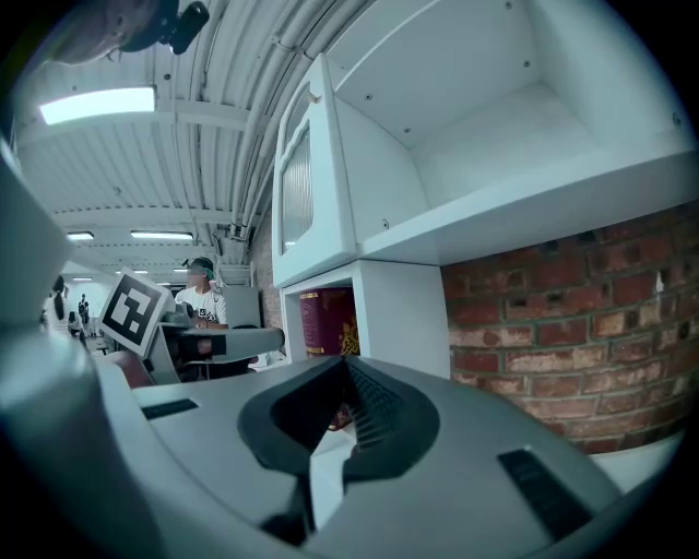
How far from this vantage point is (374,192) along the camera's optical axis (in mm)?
205

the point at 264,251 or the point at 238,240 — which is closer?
the point at 264,251

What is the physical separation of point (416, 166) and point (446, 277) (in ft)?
0.928

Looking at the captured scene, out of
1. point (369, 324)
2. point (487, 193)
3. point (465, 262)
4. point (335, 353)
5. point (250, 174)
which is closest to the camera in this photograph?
point (487, 193)

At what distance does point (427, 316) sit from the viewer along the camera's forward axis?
0.799ft

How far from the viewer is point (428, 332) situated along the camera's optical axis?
0.785ft

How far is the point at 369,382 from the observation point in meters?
0.079

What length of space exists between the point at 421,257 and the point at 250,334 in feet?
0.713

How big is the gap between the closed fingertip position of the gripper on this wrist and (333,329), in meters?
0.127

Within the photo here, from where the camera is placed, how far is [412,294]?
223 millimetres

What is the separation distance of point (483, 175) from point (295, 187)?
0.371m

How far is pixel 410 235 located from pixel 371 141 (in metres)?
0.232

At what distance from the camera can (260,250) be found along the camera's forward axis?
2260 mm

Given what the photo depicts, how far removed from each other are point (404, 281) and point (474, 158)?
0.302 m

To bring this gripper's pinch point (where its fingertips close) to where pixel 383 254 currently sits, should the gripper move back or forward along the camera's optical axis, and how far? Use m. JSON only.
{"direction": "forward", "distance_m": 0.063}

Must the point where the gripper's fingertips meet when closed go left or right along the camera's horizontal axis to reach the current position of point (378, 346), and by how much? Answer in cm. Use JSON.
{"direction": "right", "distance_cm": 3.9}

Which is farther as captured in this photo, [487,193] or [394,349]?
[394,349]

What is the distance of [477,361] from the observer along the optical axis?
0.979ft

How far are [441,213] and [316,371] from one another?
0.128 m

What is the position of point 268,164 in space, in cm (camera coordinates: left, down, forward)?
(78.3, -110.5, 133.4)

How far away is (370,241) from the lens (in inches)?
6.15

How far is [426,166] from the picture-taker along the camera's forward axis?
32.5cm

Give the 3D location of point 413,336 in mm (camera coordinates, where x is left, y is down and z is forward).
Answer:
(-88, 81, 209)

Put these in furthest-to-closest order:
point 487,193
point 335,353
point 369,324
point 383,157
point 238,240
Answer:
point 238,240, point 383,157, point 335,353, point 369,324, point 487,193

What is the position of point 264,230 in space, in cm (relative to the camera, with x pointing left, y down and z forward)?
(113.0, -63.0, 205.2)

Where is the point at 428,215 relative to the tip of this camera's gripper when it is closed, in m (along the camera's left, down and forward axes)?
(-0.066, -0.098, 0.004)

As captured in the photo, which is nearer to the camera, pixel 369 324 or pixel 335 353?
pixel 369 324
